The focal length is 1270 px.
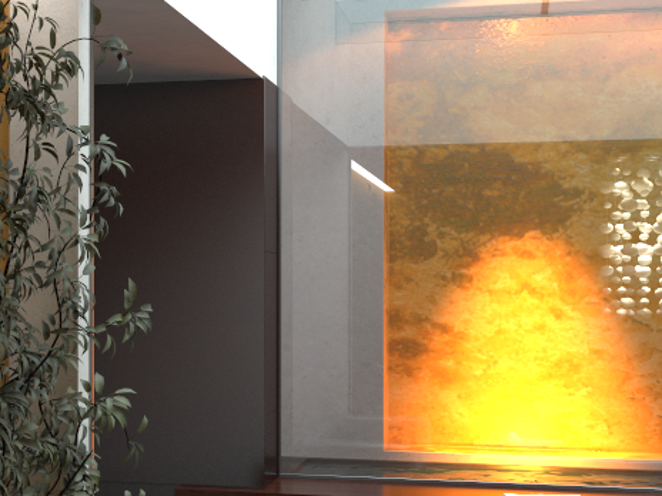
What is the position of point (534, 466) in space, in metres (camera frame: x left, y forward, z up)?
(-1.19, 7.59, -1.29)

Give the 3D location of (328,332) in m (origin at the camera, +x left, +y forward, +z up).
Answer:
(0.02, 7.78, -0.52)

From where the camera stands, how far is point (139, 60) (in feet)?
22.1

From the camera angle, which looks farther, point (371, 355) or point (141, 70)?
point (371, 355)

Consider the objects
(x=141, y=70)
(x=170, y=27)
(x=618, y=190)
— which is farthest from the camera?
(x=618, y=190)

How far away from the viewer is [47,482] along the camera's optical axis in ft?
12.4

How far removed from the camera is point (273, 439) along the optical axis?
764cm

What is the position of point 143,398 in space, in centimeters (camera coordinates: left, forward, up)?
(111, 745, -90)

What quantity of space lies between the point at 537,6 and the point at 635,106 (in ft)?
2.68

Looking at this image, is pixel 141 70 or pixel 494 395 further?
pixel 494 395

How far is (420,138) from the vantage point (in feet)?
25.4

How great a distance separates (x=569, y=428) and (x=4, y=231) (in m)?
4.33

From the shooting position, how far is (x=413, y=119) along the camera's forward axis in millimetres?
7743

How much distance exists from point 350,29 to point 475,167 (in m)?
1.14

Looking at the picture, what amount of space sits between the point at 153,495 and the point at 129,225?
1.61 m

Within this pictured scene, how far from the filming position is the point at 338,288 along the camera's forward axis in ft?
25.5

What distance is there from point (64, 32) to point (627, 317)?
4.36m

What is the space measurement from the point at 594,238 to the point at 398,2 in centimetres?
183

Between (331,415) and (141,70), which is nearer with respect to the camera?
(141,70)

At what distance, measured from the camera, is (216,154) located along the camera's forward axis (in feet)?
24.3

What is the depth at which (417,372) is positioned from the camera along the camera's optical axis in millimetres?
7704

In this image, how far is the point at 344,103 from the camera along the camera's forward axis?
7.80m

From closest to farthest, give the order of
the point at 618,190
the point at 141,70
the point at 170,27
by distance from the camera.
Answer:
the point at 170,27
the point at 141,70
the point at 618,190
